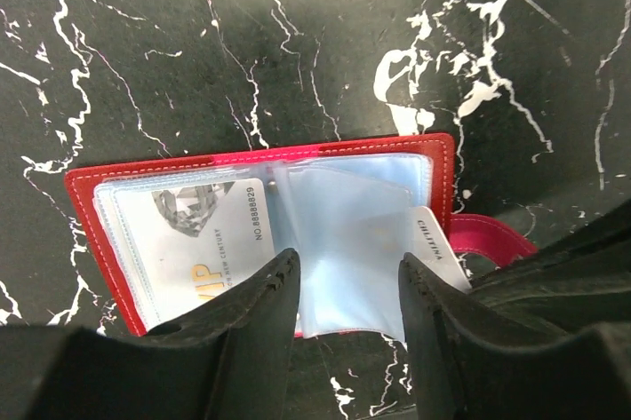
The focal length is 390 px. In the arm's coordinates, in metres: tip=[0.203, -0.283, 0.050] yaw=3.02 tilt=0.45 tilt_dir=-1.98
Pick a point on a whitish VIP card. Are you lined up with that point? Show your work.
Whitish VIP card: pixel (196, 229)
Spot straight below the gripper: (340, 225)
Error right in the image ≈ -0.060 m
Error up in the image ≈ 0.005 m
Image right, in the arm's axes = (cos(yaw), sin(yaw)) = (cos(3.02), sin(3.02)) = (-0.993, 0.121)
Image up, in the arm's axes = (-sin(yaw), cos(yaw)) = (-0.121, -0.993)
Move = error right × image right + error up × image up = -0.060 × (-0.993, 0.121) + 0.005 × (-0.121, -0.993) = (0.059, -0.012) m
Goal = tip + move = (0.203, -0.283) + (0.059, -0.012) = (0.262, -0.295) m
Length of the move = √(0.059² + (-0.012)²) = 0.060 m
Lined up (within 0.02 m)? 0.060 ≥ 0.02, so no
